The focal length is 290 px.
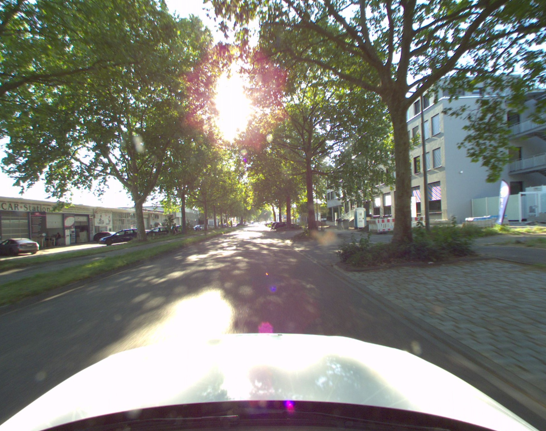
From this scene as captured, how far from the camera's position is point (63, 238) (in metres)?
35.6

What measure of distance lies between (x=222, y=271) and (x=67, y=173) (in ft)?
65.2

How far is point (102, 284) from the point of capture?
25.7 ft

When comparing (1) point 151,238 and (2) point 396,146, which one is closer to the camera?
(2) point 396,146

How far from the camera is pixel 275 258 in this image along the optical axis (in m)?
12.7

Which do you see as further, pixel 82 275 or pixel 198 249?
pixel 198 249

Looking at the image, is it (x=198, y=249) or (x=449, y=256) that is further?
(x=198, y=249)

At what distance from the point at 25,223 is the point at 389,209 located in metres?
44.1

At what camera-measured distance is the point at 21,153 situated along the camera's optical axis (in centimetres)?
1779

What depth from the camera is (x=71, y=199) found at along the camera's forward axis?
24991mm

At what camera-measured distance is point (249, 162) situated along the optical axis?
25.4 m

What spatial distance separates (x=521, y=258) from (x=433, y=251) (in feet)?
6.81

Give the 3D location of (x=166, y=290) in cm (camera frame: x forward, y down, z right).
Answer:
(678, 175, -254)

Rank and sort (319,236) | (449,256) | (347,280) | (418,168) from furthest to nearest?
(418,168) > (319,236) > (449,256) > (347,280)

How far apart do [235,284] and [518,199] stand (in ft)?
87.1

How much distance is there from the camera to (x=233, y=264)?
10.5 metres

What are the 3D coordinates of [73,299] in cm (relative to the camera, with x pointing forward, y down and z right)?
(616, 183, -442)

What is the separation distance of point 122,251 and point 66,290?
899cm

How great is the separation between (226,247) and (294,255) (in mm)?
6353

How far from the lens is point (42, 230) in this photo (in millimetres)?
30918

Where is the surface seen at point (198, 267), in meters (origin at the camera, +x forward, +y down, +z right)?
(10.16, 1.82, -2.66)

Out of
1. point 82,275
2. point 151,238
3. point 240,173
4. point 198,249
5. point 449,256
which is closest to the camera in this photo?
point 82,275

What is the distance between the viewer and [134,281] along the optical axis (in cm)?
799
